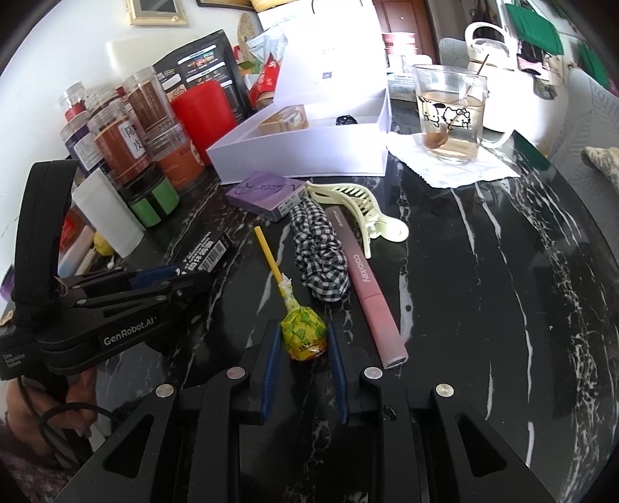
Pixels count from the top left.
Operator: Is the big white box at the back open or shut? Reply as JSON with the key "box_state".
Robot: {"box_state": "open"}
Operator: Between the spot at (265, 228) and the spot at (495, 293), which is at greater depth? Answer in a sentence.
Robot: Of the spot at (265, 228) and the spot at (495, 293), the one with the larger depth is the spot at (265, 228).
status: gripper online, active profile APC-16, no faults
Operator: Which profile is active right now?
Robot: APC-16
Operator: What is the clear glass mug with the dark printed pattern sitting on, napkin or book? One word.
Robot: Napkin
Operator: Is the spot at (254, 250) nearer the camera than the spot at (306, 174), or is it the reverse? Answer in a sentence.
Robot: In this photo, of the spot at (254, 250) and the spot at (306, 174), the one closer to the camera is the spot at (254, 250).
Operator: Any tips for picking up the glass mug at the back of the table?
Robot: Grip it gently and keep it upright, since it's glass and has liquid and a utensil in it.
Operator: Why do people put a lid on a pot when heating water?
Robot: It traps heat and steam, so the water boils faster and uses less energy.
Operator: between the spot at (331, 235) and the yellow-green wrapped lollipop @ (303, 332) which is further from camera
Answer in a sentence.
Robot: Looking at the spot at (331, 235) and the yellow-green wrapped lollipop @ (303, 332), the one further back is the spot at (331, 235).
